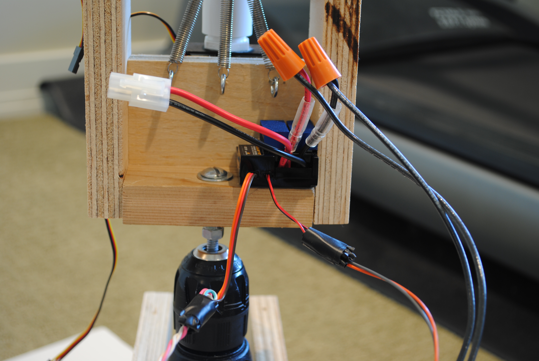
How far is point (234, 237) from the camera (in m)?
0.437
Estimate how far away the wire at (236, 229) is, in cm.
44.4
